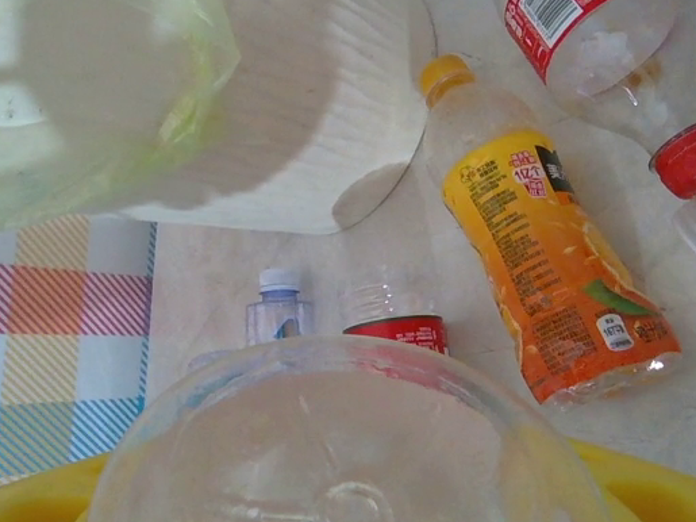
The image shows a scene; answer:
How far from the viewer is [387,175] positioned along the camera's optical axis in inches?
14.83

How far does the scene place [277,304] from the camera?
42.7cm

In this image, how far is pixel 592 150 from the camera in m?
0.285

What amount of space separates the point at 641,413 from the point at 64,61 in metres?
0.300

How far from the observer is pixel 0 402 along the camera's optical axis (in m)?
0.637

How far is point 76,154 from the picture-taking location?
241mm

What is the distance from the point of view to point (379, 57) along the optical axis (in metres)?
0.329

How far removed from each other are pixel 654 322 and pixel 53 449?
28.14 inches

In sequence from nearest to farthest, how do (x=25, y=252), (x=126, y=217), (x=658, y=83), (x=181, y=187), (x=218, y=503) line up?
(x=218, y=503), (x=658, y=83), (x=181, y=187), (x=126, y=217), (x=25, y=252)

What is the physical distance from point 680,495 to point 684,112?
0.203 metres

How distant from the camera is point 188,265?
0.641 m

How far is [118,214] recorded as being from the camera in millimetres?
312

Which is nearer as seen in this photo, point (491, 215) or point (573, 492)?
point (573, 492)

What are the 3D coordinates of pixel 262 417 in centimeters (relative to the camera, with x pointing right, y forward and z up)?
(-1.2, 7.1, -2.1)

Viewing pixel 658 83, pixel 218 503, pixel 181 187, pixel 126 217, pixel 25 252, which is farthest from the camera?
pixel 25 252

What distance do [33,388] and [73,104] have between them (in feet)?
1.880

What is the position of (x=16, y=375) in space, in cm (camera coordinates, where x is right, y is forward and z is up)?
(-41.8, 65.1, -14.4)

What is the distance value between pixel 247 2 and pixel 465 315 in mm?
216

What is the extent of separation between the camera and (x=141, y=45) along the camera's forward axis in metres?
0.222

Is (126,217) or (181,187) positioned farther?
(126,217)

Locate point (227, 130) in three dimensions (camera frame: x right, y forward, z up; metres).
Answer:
(-0.063, 0.276, 0.068)

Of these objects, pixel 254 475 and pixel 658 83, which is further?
pixel 658 83

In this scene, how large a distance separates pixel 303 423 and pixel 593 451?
1.78 inches
